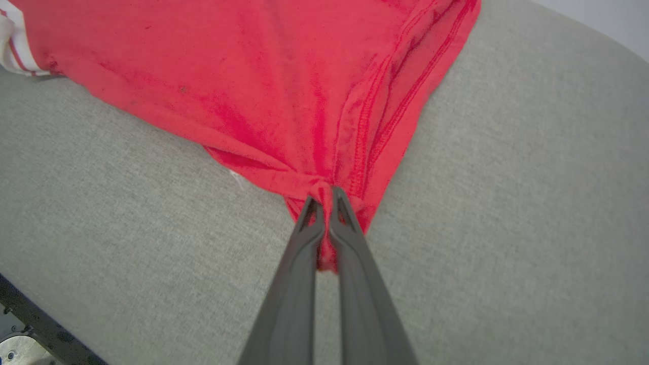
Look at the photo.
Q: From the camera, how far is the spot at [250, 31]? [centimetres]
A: 20.3 cm.
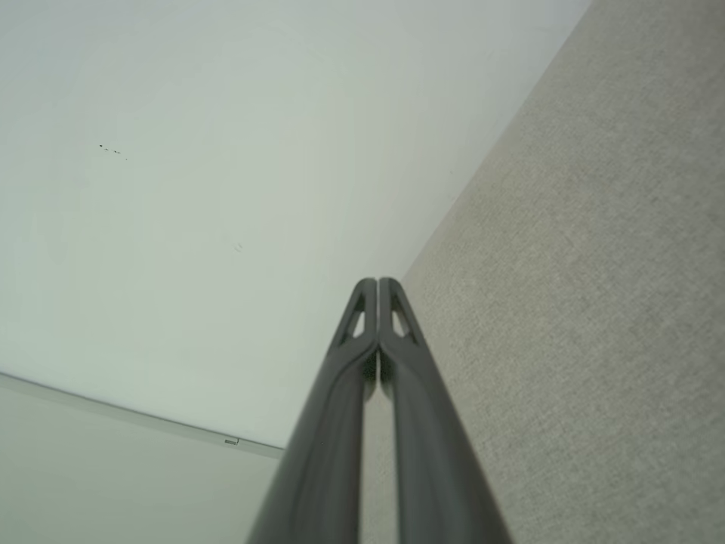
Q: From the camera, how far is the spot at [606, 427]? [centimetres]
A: 16.2 cm.
